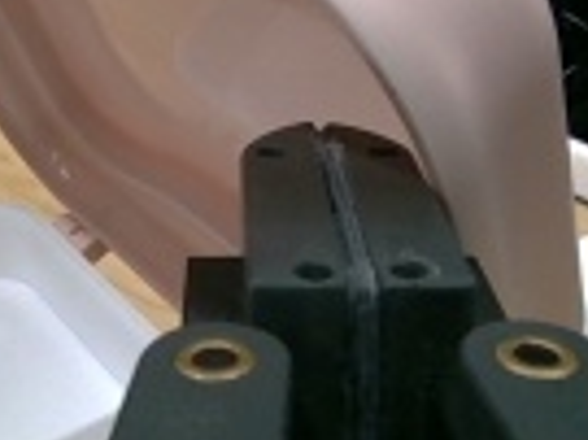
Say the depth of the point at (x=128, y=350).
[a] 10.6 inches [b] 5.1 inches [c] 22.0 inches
[a]
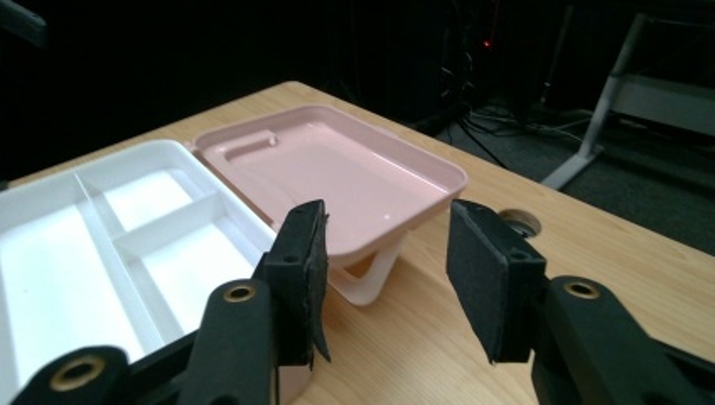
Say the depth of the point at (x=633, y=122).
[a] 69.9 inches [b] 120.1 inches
[a]
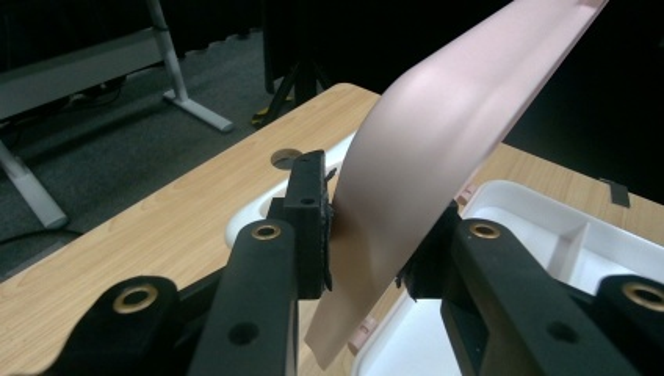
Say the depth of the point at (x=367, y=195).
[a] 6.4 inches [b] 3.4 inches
[b]
